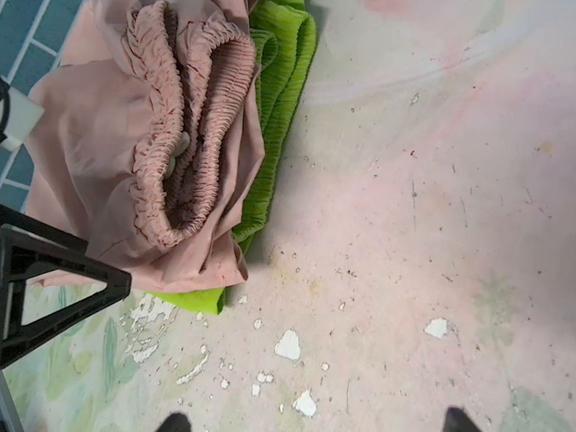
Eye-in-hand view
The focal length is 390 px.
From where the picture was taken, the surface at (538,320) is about 18.0cm away.
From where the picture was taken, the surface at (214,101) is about 26.6cm away.
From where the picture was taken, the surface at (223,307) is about 30.8cm away.
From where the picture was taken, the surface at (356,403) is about 22.5cm away.
